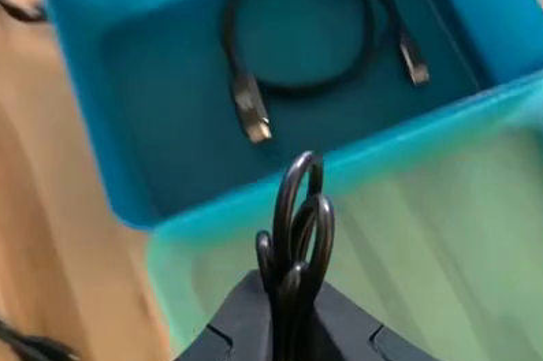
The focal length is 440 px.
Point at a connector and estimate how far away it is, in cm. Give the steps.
Pixel: (245, 88)
Opposite edges: (239, 74), (262, 142)
Span in pixels = √((262 - 239)² + (142 - 74)²) = 72 px
True span ≈ 4.9 cm
Depth = focal length × true span / span in pixels = 440 × 4.9 / 72 = 29.9 cm
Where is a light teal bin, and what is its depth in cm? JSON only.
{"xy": [504, 198], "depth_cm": 28.4}
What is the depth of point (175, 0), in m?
0.331
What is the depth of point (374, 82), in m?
0.306
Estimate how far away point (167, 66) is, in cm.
32.1
